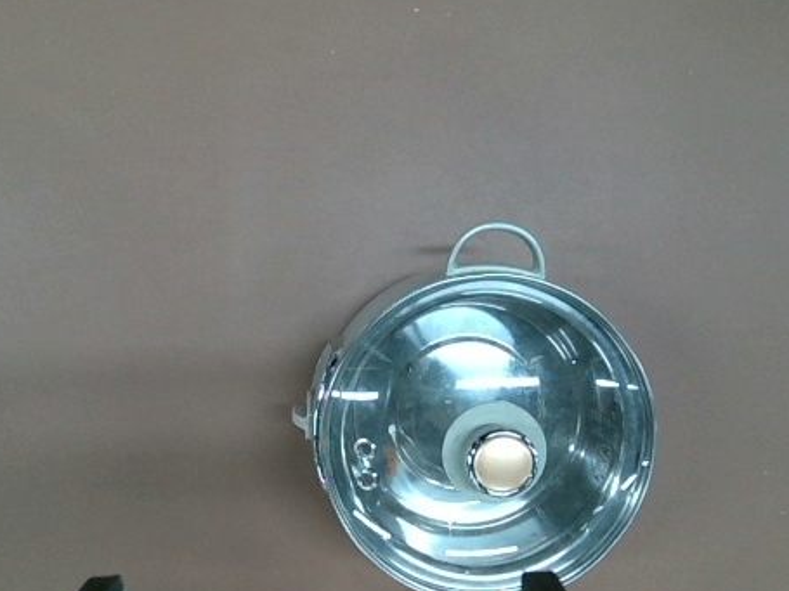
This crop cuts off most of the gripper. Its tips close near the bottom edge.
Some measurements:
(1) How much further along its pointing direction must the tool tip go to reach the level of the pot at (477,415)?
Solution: 298 mm.
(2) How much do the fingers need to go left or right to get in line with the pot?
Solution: Right 89 mm.
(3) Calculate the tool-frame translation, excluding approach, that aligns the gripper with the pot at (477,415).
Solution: Right 89 mm, then down 26 mm.
